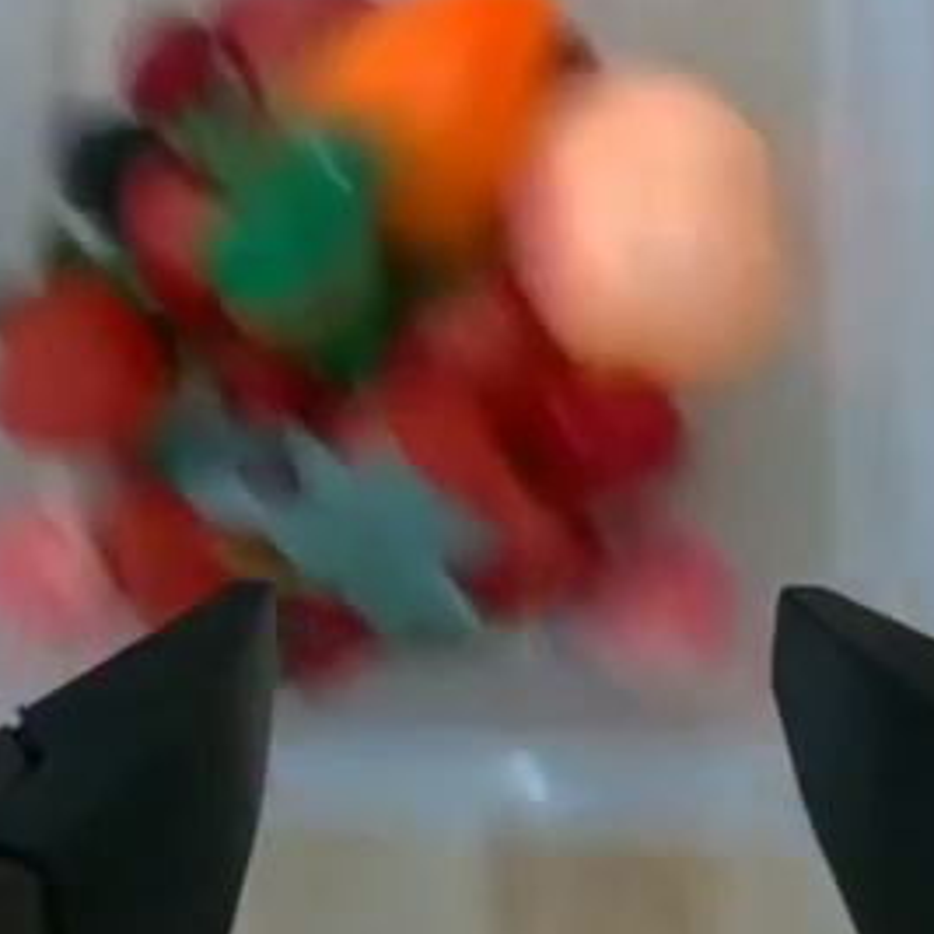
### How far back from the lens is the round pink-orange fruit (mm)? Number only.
169

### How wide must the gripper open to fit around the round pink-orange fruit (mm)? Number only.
45

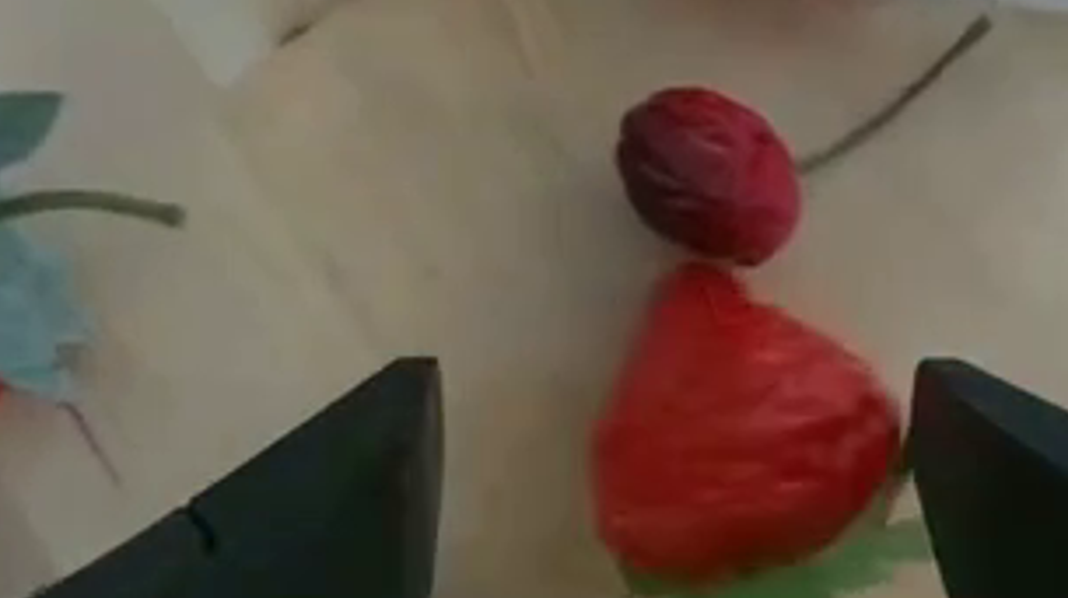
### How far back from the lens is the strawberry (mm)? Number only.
112

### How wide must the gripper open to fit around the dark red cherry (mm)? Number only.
23

